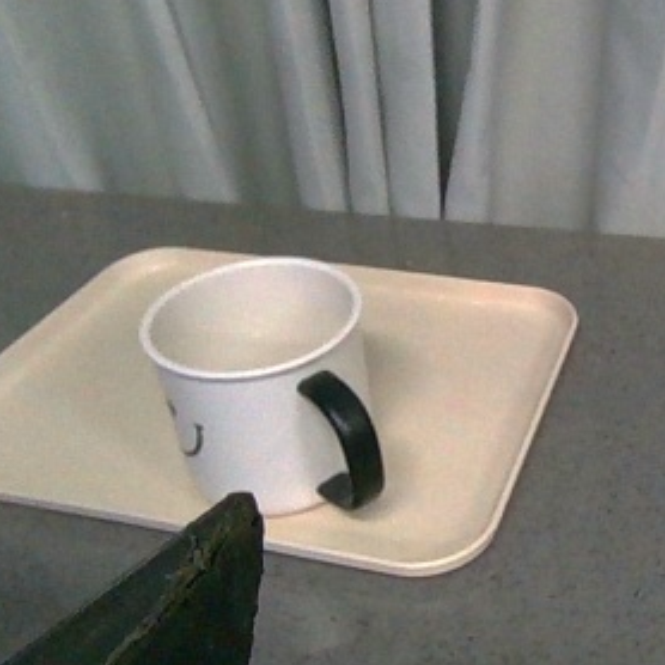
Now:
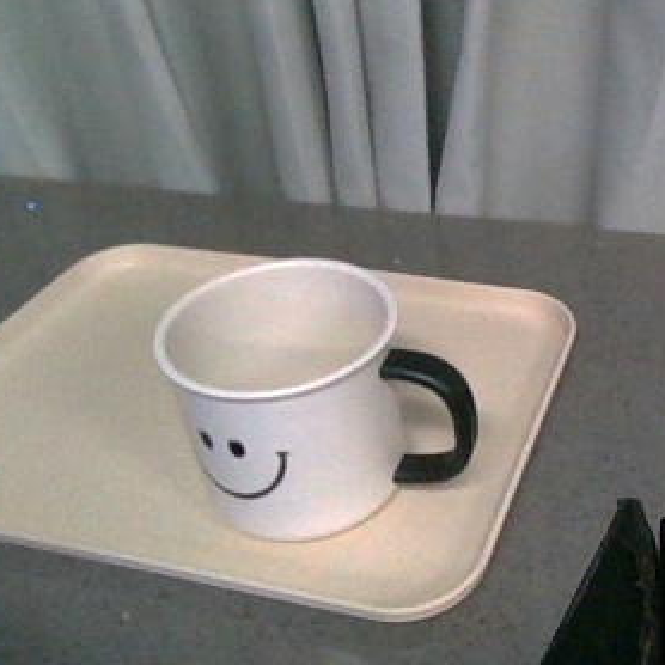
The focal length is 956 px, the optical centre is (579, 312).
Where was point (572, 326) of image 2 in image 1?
[574, 319]
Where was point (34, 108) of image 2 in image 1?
[67, 123]
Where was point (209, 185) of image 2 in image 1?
[231, 195]
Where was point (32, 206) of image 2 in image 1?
[64, 215]
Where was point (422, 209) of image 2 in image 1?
[432, 215]
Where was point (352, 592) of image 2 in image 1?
[375, 552]
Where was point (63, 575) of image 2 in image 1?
[109, 539]
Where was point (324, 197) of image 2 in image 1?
[340, 205]
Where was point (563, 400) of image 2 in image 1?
[566, 386]
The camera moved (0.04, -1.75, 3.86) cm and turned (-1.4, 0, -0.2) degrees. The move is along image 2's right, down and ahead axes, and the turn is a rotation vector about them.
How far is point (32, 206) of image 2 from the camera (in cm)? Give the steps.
Match in image 1: (64, 215)
Lens distortion: small
Without the rotation = (64, 215) rotated by (1.4, 0, 0.2) degrees = (63, 190)
Disparity in x = 63 - 32 = 31 px
Pixels from centre = 63 - 579 = -516 px
Depth = (focal length * move right - pixels from centre * move ahead) / disparity = (956 * 0.04 - (-516) * 3.86) / 31 = (38.24 - (-1991.76)) / 31 = 2030 / 31 = 65.5 cm
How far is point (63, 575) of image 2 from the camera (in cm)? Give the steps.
Match in image 1: (109, 539)
Lens distortion: small
Without the rotation = (109, 539) rotated by (1.4, 0, 0.2) degrees = (111, 513)
Disparity in y = 513 - 575 = -62 px
Pixels from centre = 513 - 312 = 201 px
Depth = (focal length * move down - pixels from centre * move ahead) / disparity = (956 * (-1.75) - 201 * 3.86) / (-62) = (-1673 - 775.86) / (-62) = -2448.86 / (-62) = 39.5 cm
